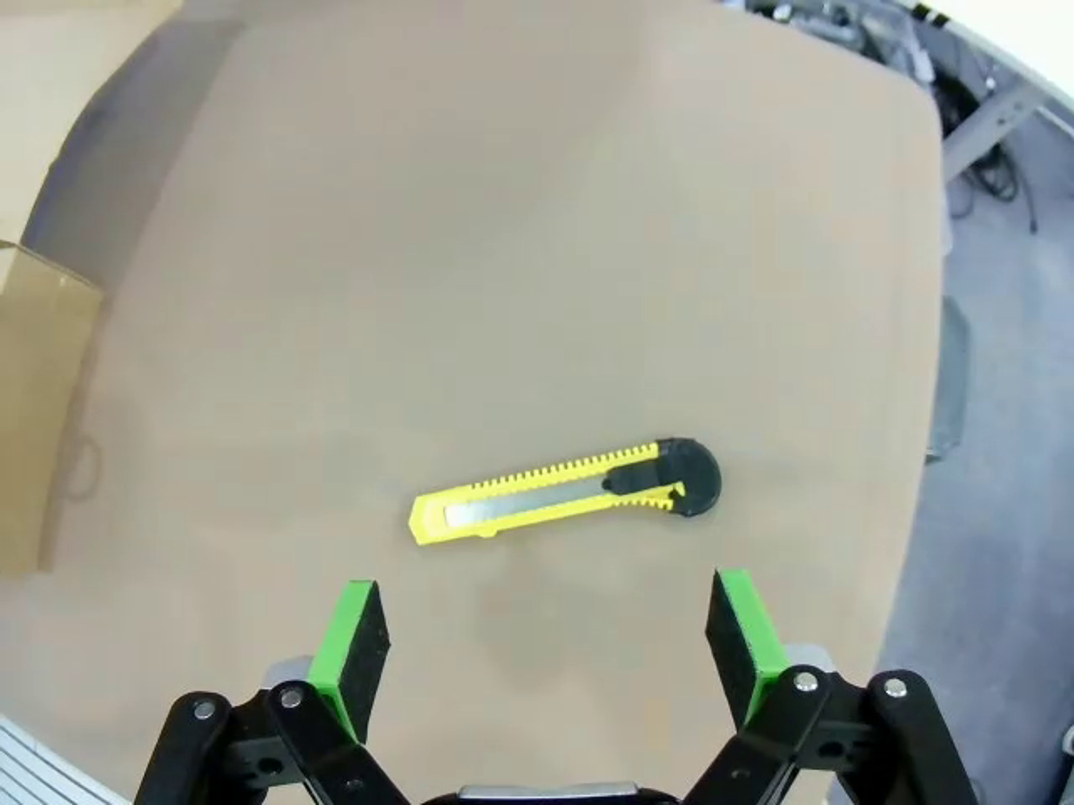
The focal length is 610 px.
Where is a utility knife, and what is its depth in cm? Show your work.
Pixel: (561, 492)
Endpoints: (411, 506), (720, 473)
Apparent span = √((720 − 411)² + (506 − 473)²) = 311 px
Real span ≈ 14.6 cm
Depth = focal length × real span / apparent span = 610 × 14.6 / 311 = 28.6 cm
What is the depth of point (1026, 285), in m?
1.23
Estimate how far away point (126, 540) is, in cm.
28.1
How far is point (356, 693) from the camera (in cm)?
11.9
